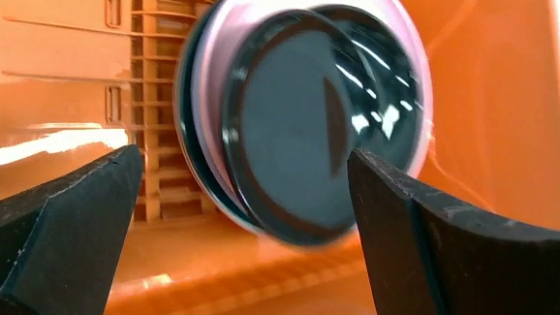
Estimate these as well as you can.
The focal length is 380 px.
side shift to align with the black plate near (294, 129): right by 2.9 centimetres
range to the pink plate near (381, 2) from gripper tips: 20.1 centimetres
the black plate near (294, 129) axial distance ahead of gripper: 6.6 centimetres
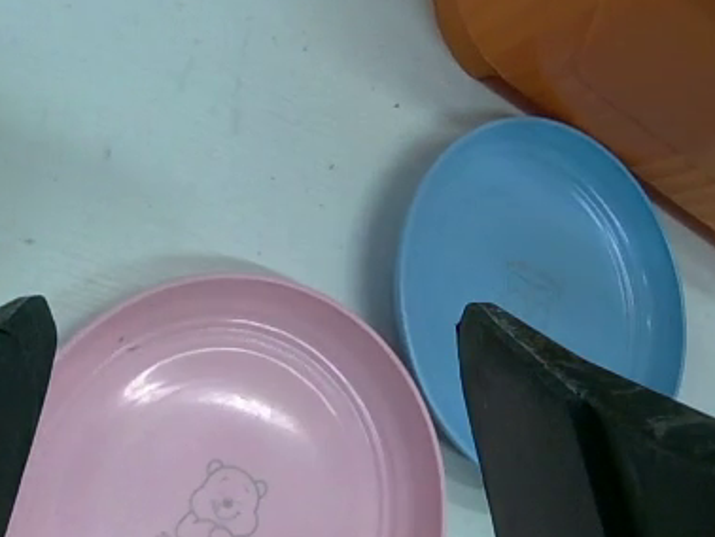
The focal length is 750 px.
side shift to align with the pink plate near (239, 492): left by 1.2 centimetres
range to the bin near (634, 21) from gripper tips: 26.6 centimetres
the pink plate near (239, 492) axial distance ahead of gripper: 3.5 centimetres
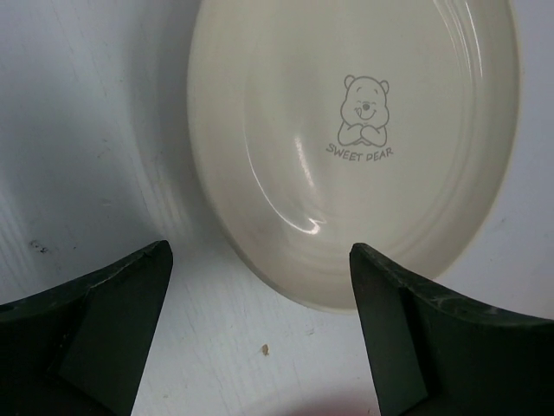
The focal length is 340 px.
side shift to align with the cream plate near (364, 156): right by 5.7 centimetres
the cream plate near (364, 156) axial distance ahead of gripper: 6.1 centimetres
